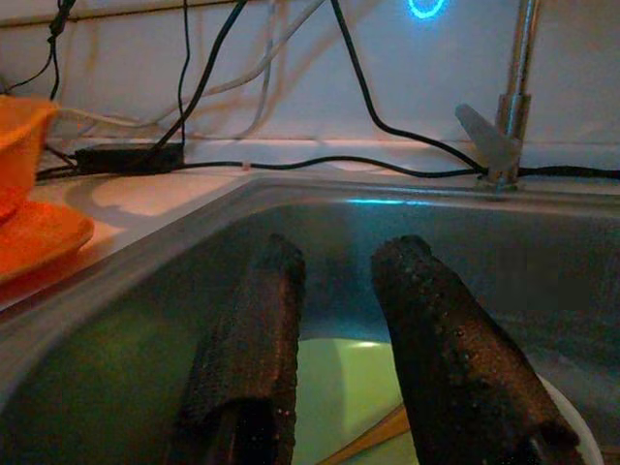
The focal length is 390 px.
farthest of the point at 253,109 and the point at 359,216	the point at 253,109
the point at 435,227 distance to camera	384 mm
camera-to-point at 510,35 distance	379 mm
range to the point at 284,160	505 mm
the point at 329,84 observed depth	462 mm
